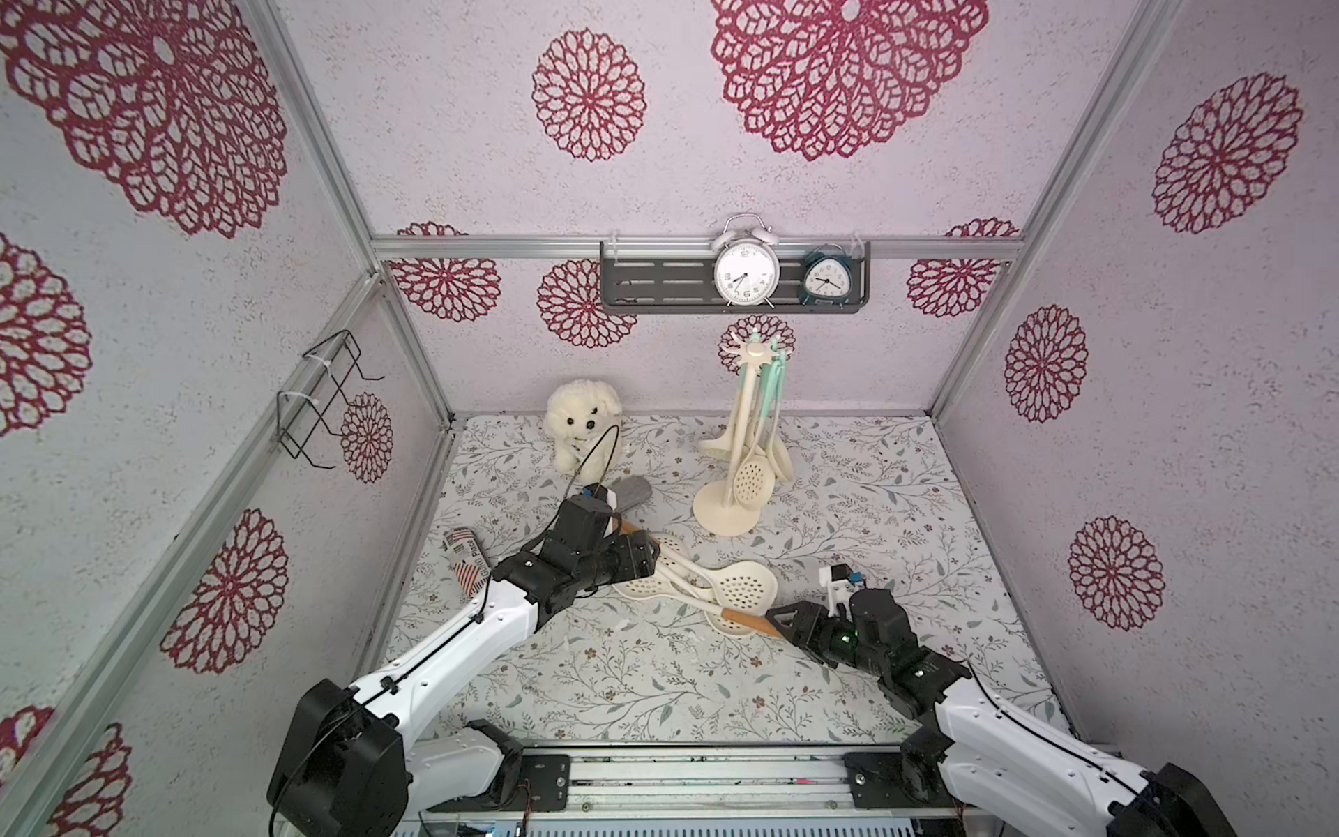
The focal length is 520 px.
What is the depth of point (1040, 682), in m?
0.854
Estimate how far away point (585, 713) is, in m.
0.823
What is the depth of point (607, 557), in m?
0.718
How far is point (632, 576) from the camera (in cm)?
72.8
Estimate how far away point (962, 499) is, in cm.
108.5
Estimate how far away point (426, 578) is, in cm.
97.4
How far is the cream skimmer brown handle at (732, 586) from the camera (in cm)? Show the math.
Edges: (732, 558), (732, 613)
Physical size ≈ 9.6 cm
Apparent size = 613 - 558 = 55 px
Distance from the camera = focal length * physical size / apparent size = 520 * 9.6 / 55 = 90.8 cm
